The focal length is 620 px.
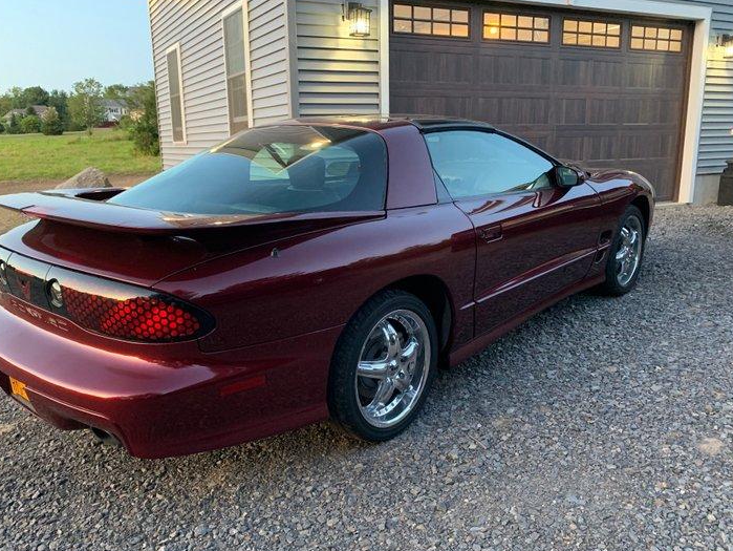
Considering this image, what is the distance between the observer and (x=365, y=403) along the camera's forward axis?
9.10 feet

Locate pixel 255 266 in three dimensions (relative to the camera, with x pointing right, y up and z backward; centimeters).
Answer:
(-40, 3, -219)

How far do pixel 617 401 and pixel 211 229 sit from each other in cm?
227

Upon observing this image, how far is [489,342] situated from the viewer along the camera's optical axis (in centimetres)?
340

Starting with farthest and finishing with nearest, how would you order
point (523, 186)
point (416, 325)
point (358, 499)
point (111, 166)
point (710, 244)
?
point (111, 166)
point (710, 244)
point (523, 186)
point (416, 325)
point (358, 499)

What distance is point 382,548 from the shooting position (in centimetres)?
216

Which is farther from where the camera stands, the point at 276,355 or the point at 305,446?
the point at 305,446

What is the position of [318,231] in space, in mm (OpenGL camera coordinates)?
(-190, 173, -2437)

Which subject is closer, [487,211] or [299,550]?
[299,550]

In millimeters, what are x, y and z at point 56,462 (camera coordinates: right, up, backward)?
(-1370, -824, -2686)

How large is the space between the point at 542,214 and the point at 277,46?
4.45 m

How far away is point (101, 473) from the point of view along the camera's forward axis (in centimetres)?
260

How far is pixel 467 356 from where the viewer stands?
3244 mm

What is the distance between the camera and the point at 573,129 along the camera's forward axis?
9004 millimetres

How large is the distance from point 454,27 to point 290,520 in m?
6.91

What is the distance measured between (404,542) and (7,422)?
2125 mm

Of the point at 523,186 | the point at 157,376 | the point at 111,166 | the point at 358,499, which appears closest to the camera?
the point at 157,376

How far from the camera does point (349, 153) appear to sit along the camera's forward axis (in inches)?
115

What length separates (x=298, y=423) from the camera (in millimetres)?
2410

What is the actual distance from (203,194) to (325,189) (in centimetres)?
57

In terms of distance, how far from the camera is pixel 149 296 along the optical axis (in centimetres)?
207

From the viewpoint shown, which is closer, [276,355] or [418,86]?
[276,355]

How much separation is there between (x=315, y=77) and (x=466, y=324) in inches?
179
